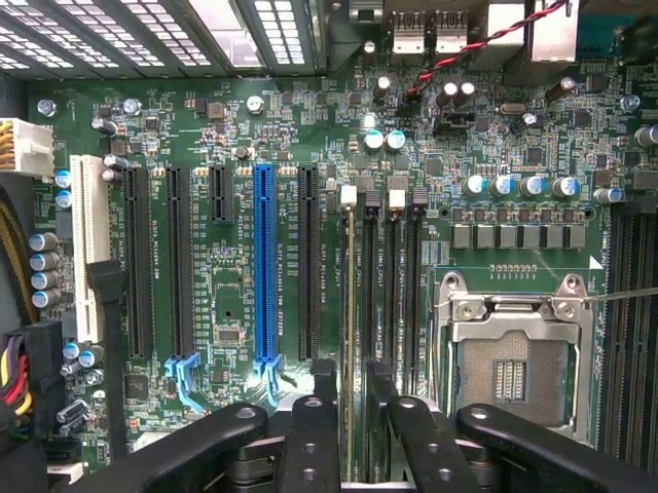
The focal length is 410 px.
Range to the spot at pixel (283, 108)? 18.9 centimeters.
Straight-line distance, the spot at pixel (372, 49) to the spot at pixel (88, 116)? 13.7 centimeters.
Say how far the spot at pixel (453, 167) is from the spot at pixel (137, 373). 18.4 centimeters.
Give me the depth of the spot at pixel (453, 167). 18.7 centimeters.
